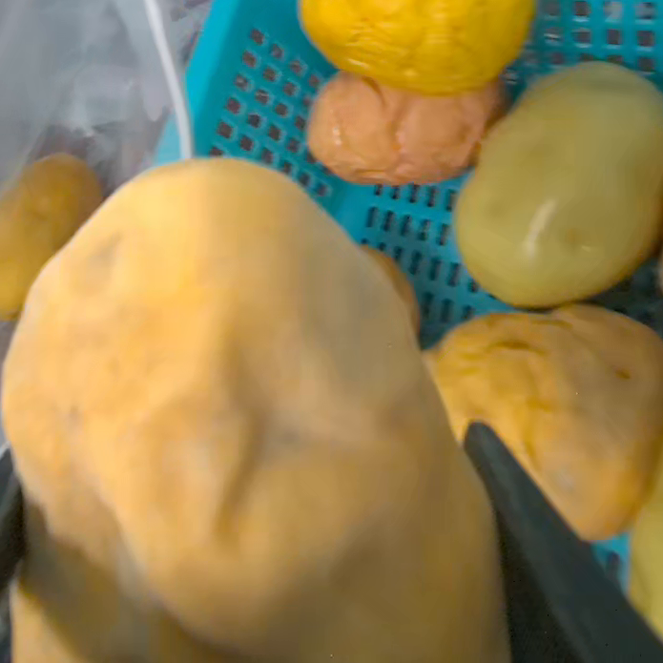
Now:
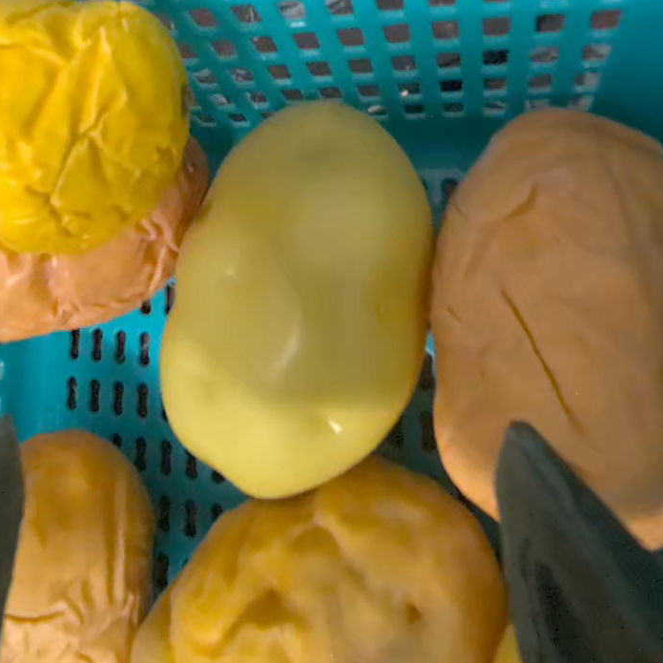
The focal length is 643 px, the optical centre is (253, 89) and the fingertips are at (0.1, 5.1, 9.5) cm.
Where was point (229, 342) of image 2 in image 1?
[516, 184]
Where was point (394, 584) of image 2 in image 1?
[612, 351]
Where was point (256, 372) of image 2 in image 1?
[533, 205]
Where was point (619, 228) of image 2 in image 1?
out of view
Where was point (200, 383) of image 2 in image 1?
[491, 206]
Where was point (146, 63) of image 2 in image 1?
out of view
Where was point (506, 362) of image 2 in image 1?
out of view
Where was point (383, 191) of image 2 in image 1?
[650, 111]
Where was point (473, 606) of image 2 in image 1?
out of view
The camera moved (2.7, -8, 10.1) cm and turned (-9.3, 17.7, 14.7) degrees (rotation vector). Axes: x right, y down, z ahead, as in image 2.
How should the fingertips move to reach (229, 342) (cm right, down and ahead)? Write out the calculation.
Match in image 1: (516, 184)
Lens distortion: small
Corrected for the turn = (516, 184) rotated by (9.3, -17.7, -14.7) degrees = (306, 36)
Shift in y = 36 - 342 = -306 px
Pixels from centre = 36 - 89 = -53 px
Depth = (focal length * move down - pixels from centre * move ahead) / shift = (643 * (-8) - (-53) * 10.1) / (-306) = (-5144 - (-535.3)) / (-306) = -4608.7 / (-306) = 15.1 cm
Right of the camera ~ -0.6 cm
Down from the camera ~ 5.5 cm
Offset = (right, down, depth) - fingertips = (-0.6, 5.5, 15.1) - (0.1, 5.1, 9.5) = (-0.7, 0.4, 5.6) cm
Would the fingertips close on that exact spot? no
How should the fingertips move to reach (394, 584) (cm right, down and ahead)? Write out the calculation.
Match in image 1: (612, 351)
Lens distortion: small
Corrected for the turn = (612, 351) rotated by (9.3, -17.7, -14.7) degrees = (409, 154)
Shift in y = 154 - 584 = -430 px
Pixels from centre = 154 - 89 = 65 px
Depth = (focal length * move down - pixels from centre * move ahead) / shift = (643 * (-8) - 65 * 10.1) / (-430) = (-5144 - 656.5) / (-430) = -5800.5 / (-430) = 13.5 cm
Right of the camera ~ 3.0 cm
Down from the camera ~ 9.7 cm
Offset = (right, down, depth) - fingertips = (3.0, 9.7, 13.5) - (0.1, 5.1, 9.5) = (2.9, 4.6, 4.0) cm
Would the fingertips close on that exact spot? no
